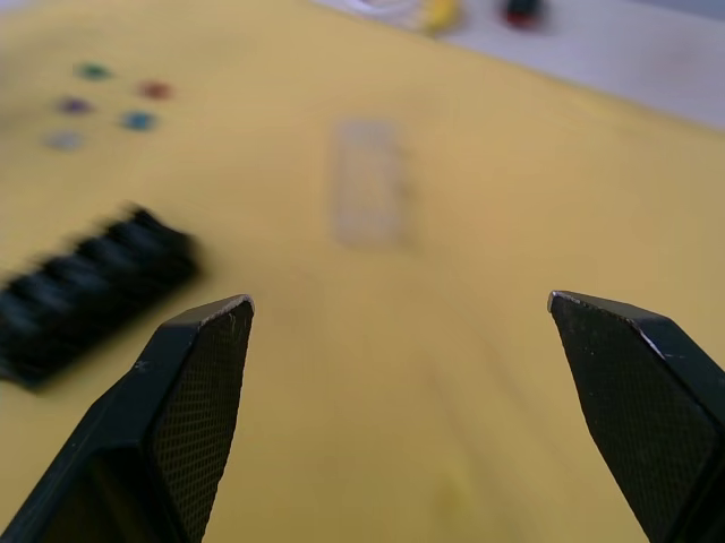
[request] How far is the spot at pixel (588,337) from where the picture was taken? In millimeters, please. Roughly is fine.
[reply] 87mm
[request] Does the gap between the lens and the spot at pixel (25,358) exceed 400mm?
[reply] No
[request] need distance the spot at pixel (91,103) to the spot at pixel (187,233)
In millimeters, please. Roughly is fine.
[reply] 169mm
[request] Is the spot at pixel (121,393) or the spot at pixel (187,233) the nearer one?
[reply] The spot at pixel (121,393)
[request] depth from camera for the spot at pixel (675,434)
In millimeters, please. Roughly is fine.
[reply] 63mm
